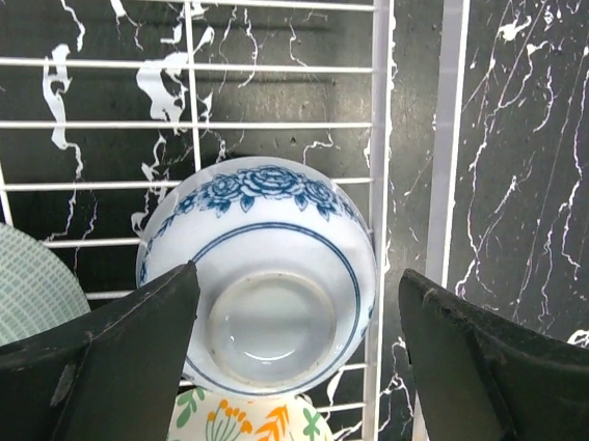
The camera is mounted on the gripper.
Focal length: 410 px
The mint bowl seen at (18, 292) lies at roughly 161 mm from the camera.
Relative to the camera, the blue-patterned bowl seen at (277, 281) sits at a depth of 150 mm.
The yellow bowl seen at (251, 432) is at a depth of 201 mm.
